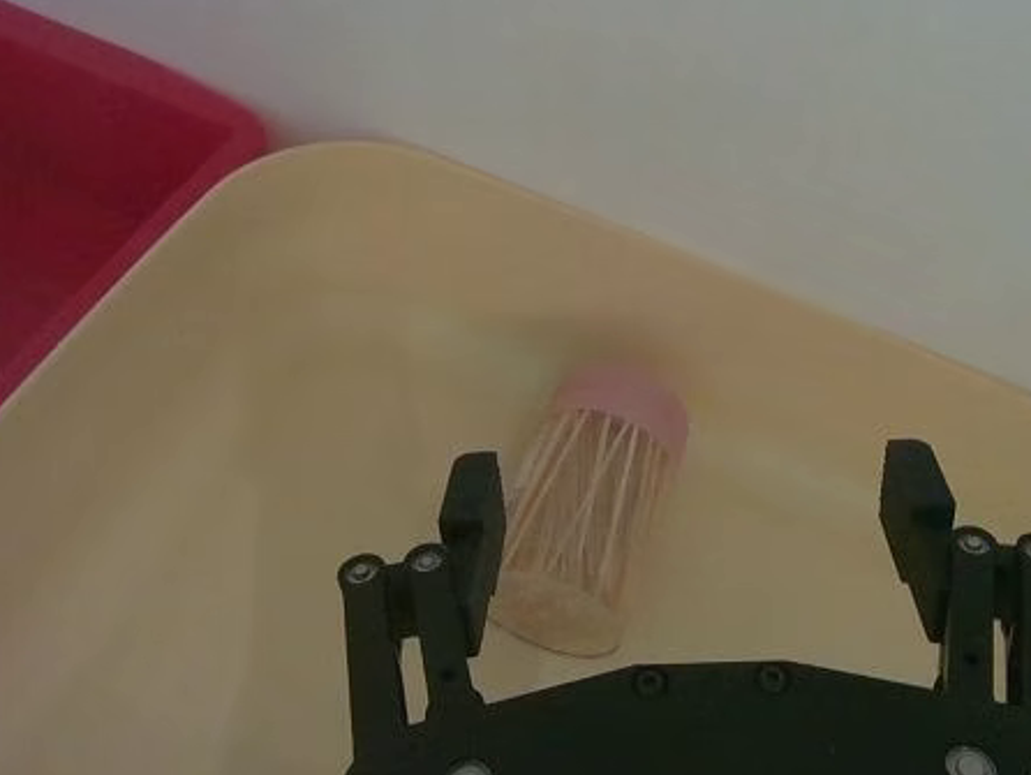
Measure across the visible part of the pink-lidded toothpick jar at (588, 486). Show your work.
True size ≈ 9.3 cm
Opposite edges: (535, 643), (630, 367)
Size in pixels = √((630 − 535)² + (643 − 367)²) = 292 px
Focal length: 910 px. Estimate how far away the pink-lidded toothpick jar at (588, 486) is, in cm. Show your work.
Depth = focal length × true size / size in pixels = 910 × 9.3 / 292 = 29.0 cm
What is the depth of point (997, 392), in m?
0.299
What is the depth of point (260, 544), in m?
0.270
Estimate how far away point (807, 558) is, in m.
0.324
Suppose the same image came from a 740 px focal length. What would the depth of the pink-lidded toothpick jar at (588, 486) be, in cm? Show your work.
Depth = focal length × true size / size in pixels = 740 × 9.3 / 292 = 23.6 cm
